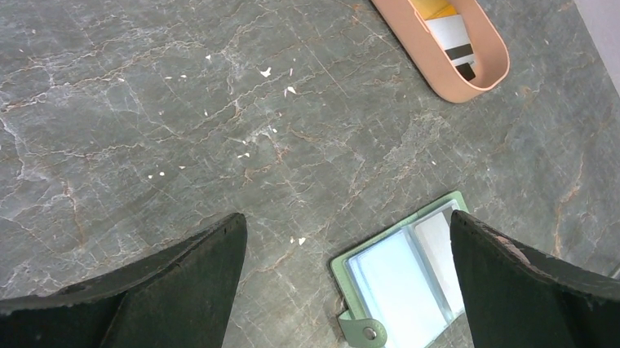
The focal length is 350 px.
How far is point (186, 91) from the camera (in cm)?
26.3
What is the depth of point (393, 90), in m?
0.361
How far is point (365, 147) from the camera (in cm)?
32.6
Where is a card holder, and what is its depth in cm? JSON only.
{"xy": [395, 275], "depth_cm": 29.5}
